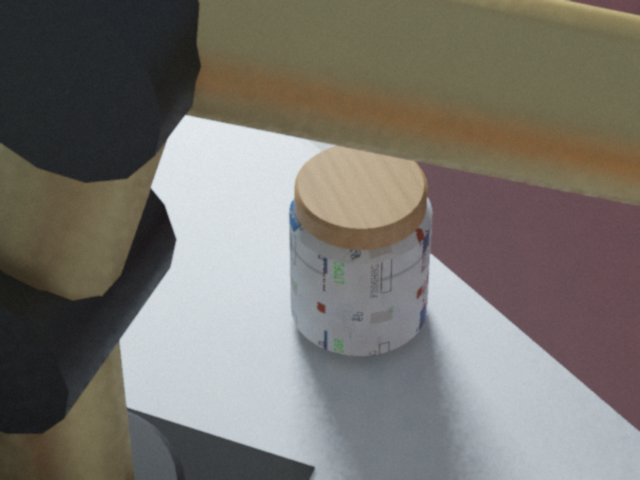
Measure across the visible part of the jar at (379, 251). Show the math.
Actual span: about 7.1 cm
Edges: (289, 251), (429, 251)
Apparent span = 429 - 289 = 140 px
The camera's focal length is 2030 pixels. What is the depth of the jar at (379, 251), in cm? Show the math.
Depth = focal length * actual span / apparent span = 2030 * 7.1 / 140 = 103.0 cm
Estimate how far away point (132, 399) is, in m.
1.048
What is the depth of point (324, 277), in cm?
102.7
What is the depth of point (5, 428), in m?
0.857
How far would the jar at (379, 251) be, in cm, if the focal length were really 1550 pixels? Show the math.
Depth = focal length * actual span / apparent span = 1550 * 7.1 / 140 = 78.6 cm
